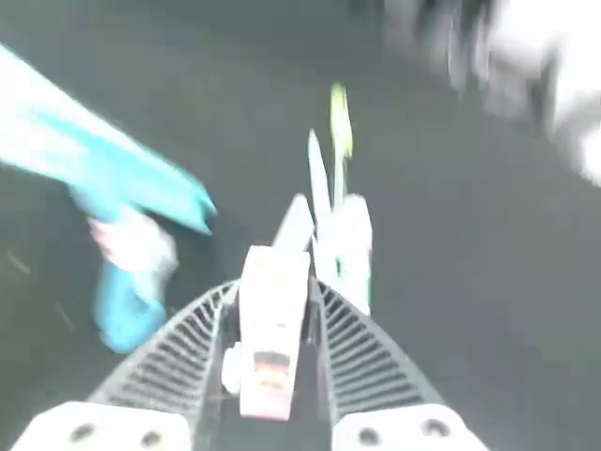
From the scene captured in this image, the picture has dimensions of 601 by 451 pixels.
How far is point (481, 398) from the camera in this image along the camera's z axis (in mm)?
311

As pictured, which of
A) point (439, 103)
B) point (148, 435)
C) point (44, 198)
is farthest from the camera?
point (439, 103)

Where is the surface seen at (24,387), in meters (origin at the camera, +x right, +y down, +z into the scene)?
(-0.164, 0.100, 0.258)

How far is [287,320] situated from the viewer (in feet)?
0.401

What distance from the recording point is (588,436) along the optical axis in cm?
31.3

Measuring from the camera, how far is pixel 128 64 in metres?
0.384

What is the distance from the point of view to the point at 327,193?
365mm

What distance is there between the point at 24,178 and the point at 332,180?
0.785 ft

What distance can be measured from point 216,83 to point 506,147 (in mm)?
294

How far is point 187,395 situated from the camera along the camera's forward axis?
8.4 cm

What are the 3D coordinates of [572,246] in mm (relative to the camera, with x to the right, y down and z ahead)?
(254, 22, 390)

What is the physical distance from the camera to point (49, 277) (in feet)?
0.947

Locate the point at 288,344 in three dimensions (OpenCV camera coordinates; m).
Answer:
(-0.002, 0.036, 0.127)

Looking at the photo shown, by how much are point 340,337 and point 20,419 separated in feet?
0.801

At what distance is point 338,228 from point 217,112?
0.151 meters

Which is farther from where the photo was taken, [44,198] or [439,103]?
[439,103]

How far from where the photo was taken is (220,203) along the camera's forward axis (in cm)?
34.1

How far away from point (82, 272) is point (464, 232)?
30.7cm

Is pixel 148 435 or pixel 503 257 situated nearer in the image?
pixel 148 435

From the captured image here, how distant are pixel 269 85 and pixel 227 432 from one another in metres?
0.298

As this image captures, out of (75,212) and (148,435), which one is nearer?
(148,435)

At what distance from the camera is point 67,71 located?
365 millimetres

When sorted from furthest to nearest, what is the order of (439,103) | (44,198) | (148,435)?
(439,103), (44,198), (148,435)
